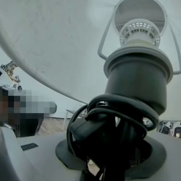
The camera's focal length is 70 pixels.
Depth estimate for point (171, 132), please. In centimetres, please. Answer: 113.7
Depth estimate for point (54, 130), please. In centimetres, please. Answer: 229.0
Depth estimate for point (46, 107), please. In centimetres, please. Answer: 314.0
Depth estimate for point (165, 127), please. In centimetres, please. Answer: 137.9
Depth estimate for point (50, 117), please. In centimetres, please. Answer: 324.3
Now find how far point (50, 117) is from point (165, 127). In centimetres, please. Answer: 454.3
